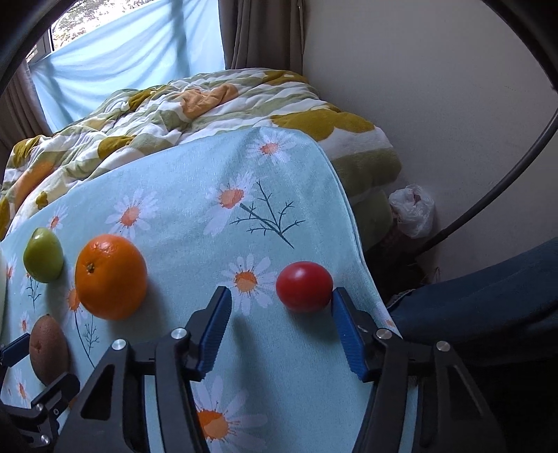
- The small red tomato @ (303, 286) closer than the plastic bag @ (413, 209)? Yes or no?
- yes
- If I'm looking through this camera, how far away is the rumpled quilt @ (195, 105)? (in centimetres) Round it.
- 57 centimetres
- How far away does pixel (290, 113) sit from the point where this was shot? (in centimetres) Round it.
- 50 centimetres
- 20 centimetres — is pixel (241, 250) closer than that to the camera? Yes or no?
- yes
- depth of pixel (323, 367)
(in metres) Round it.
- 0.11 metres
